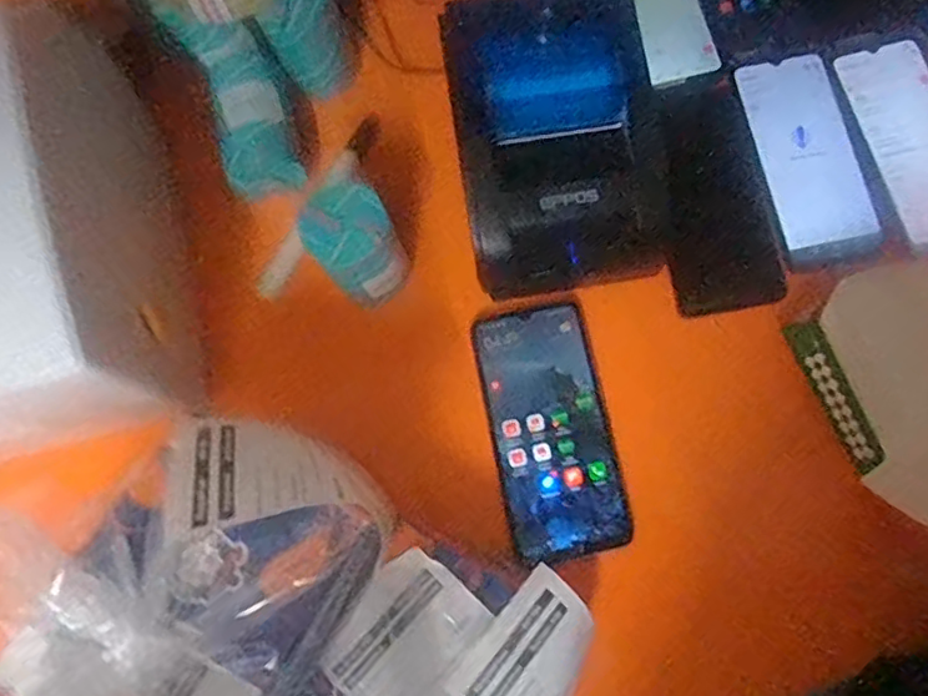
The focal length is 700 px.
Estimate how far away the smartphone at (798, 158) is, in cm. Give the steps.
Edge pixels: (782, 60), (842, 258)
Physical span across the line of sight ≈ 14.4 cm
Apparent span = sqrt((842 - 782)^2 + (258 - 60)^2) = 207 px
Depth = focal length * physical span / apparent span = 700 * 14.4 / 207 = 48.7 cm
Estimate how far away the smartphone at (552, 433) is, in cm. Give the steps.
Edge pixels: (519, 310), (580, 558)
Physical span across the line of sight ≈ 16.2 cm
Apparent span = sqrt((580 - 519)^2 + (558 - 310)^2) = 255 px
Depth = focal length * physical span / apparent span = 700 * 16.2 / 255 = 44.5 cm
